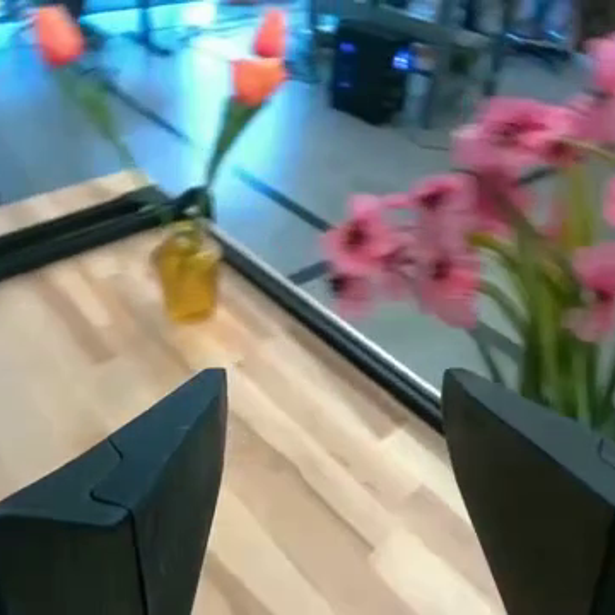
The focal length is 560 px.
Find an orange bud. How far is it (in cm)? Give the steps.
Pixel: (258, 74)
Edges: (234, 82), (281, 82)
Apparent size = 281 - 234 = 47 px
True size ~ 3.6 cm
Distance = focal length * true size / apparent size = 560 * 3.6 / 47 = 42.9 cm
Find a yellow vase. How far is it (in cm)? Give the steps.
Pixel: (187, 257)
Edges: (187, 222), (187, 322)
Apparent size = 322 - 222 = 100 px
True size ~ 11.1 cm
Distance = focal length * true size / apparent size = 560 * 11.1 / 100 = 62.2 cm
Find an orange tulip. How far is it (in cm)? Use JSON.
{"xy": [62, 43], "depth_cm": 50.3}
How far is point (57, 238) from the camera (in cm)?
72.5
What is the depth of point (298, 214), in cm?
244.0
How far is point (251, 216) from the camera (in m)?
2.425
